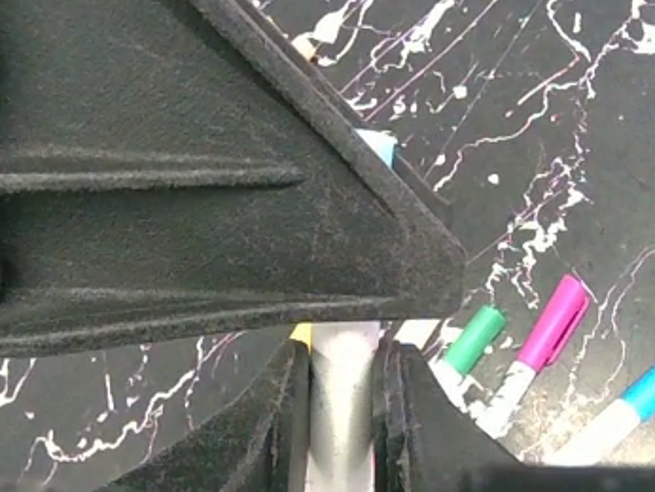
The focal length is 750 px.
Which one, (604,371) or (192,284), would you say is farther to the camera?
(604,371)

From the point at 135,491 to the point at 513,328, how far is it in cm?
25.6

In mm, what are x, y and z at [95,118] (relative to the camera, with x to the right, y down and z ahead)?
(-31, -17, 105)

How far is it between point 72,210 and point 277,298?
0.033m

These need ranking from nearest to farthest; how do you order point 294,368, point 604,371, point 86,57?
point 86,57 → point 294,368 → point 604,371

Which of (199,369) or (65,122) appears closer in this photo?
(65,122)

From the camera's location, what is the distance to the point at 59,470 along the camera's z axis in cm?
34.6

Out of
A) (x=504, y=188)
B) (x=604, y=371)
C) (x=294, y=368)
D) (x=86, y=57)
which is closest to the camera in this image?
(x=86, y=57)

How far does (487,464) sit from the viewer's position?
0.077 meters

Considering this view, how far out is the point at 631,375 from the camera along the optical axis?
29.1cm

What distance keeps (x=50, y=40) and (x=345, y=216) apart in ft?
0.158

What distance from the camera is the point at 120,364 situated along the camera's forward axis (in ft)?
1.165

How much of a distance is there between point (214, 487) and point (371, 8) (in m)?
0.341

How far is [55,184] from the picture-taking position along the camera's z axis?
9.8 centimetres

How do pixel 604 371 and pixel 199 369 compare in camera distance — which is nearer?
pixel 604 371

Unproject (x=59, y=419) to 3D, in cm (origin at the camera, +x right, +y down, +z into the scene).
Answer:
(-12.4, 8.1, 35.4)

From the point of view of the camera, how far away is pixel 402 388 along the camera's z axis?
0.365 ft

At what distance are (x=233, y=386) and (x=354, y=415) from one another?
20.3 centimetres

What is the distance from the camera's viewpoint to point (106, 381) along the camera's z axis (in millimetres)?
354

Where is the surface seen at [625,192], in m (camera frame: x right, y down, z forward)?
(0.130, -0.023, 0.316)

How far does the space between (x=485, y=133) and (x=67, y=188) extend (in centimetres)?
27.0

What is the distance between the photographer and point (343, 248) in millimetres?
120

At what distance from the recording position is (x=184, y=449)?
0.090 m
